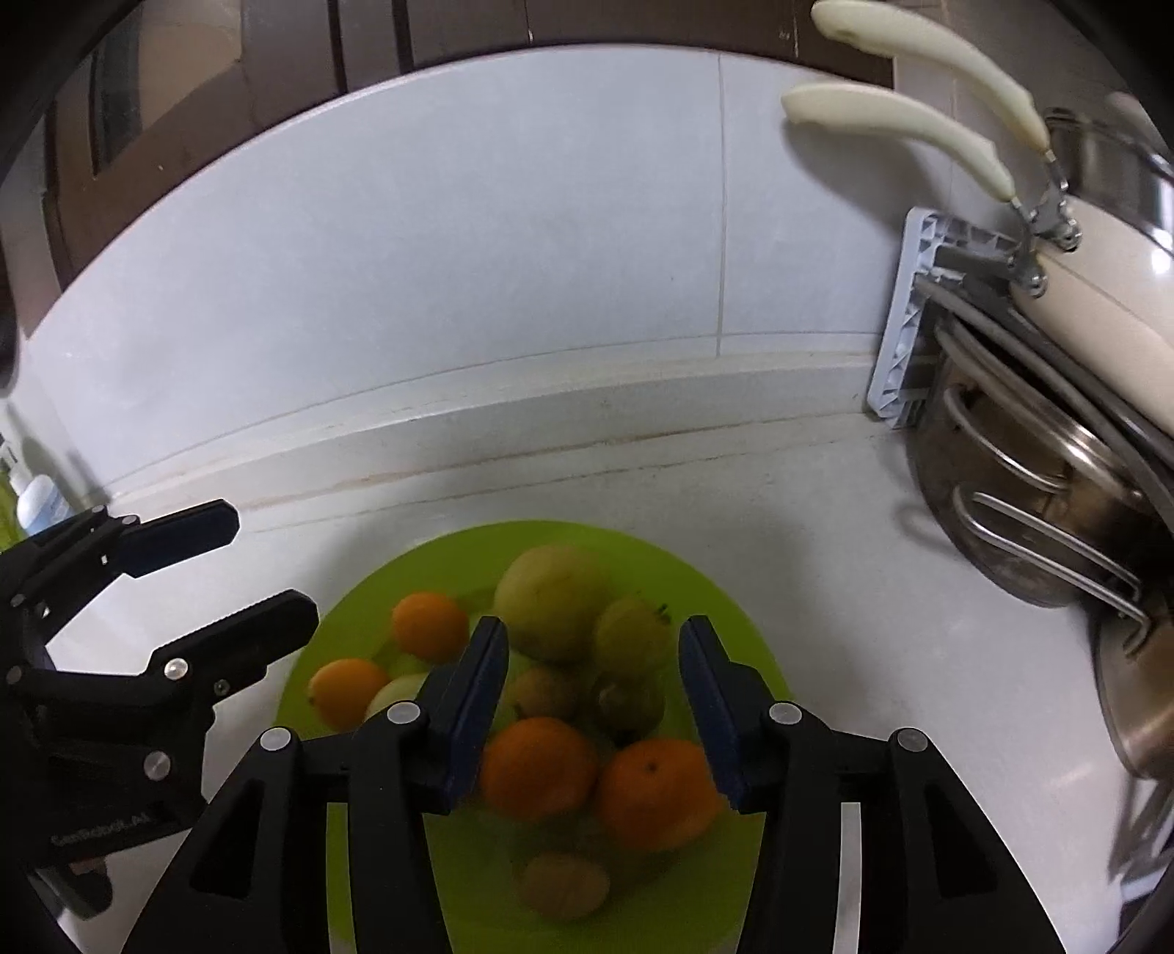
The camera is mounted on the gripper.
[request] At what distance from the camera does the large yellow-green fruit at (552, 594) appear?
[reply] I'd estimate 16.0 cm.
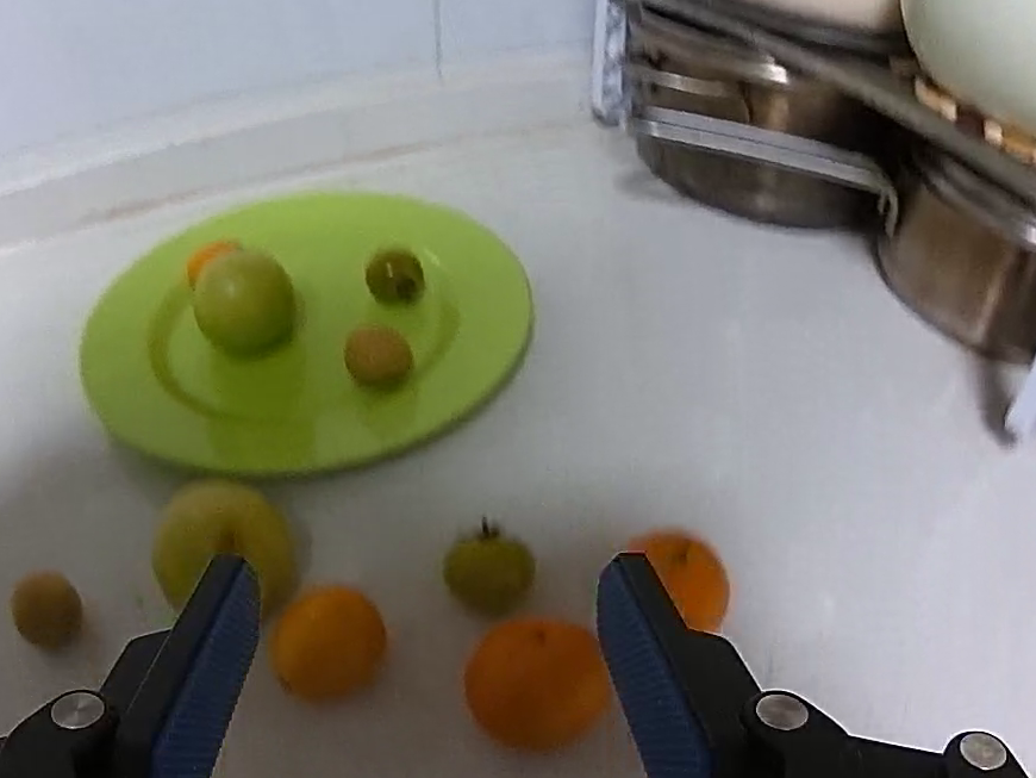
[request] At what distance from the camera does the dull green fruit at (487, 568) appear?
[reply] I'd estimate 22.6 cm.
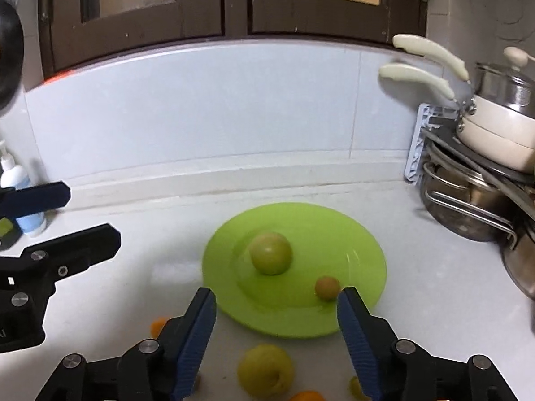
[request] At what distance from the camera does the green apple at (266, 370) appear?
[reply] I'd estimate 18.8 cm.
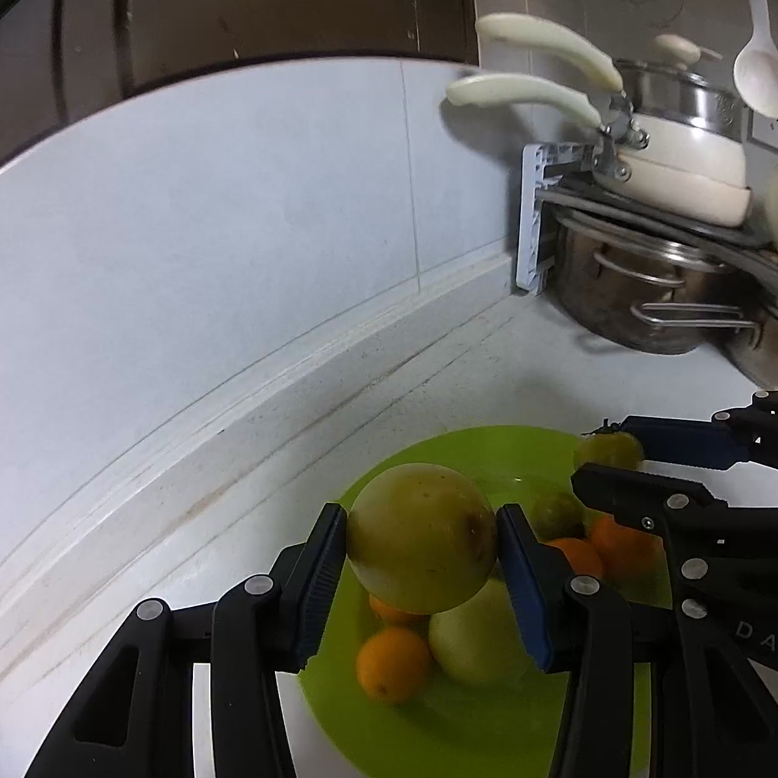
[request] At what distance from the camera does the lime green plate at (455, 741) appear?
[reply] I'd estimate 12.2 cm.
